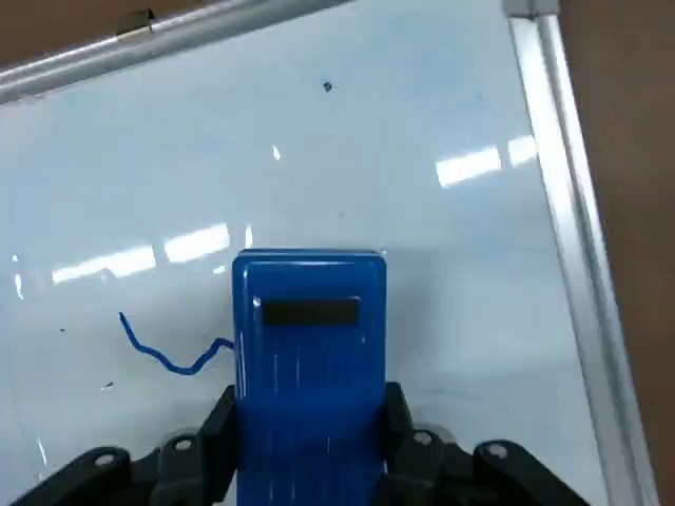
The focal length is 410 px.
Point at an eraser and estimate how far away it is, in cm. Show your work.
Pixel: (308, 359)
Opposite edges: (236, 377), (384, 377)
Span in the image = 384 - 236 = 148 px
Real span ~ 4.7 cm
Distance from the camera = focal length * real span / span in the image = 410 * 4.7 / 148 = 13.0 cm
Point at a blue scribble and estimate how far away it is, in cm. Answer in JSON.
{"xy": [185, 370], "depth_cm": 18.9}
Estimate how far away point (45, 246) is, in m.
0.20
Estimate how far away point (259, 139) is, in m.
0.18
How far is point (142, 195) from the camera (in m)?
0.19
